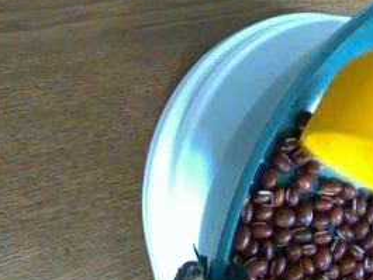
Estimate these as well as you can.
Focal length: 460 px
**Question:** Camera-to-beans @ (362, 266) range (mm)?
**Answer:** 165

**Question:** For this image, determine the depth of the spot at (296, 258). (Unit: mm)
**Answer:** 157

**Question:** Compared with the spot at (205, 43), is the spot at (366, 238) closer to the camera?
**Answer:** Yep

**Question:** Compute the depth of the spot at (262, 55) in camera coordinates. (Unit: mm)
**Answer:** 165

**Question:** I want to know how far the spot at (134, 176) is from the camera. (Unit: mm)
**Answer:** 184

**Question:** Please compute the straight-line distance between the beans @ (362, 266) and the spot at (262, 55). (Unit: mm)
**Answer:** 86

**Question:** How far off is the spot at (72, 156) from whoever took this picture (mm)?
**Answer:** 177

